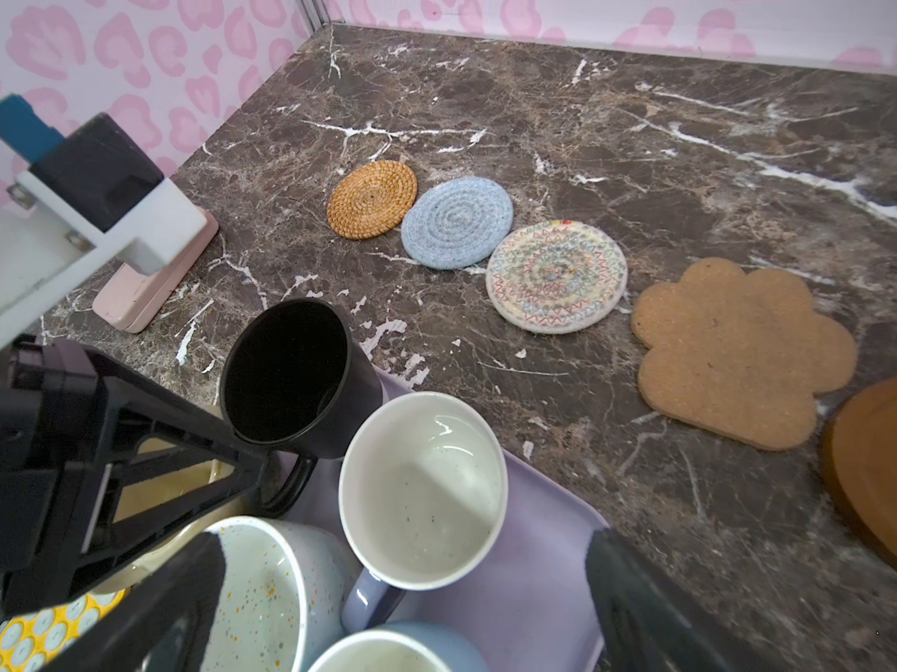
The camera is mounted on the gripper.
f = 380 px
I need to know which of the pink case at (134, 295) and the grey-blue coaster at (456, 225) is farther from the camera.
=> The pink case.
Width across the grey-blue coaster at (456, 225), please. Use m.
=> About 0.107 m.
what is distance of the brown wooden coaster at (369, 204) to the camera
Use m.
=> About 0.415 m.
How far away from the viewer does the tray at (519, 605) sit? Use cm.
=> About 22.3 cm.
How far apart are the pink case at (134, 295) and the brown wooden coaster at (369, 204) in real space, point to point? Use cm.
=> About 28.3 cm.
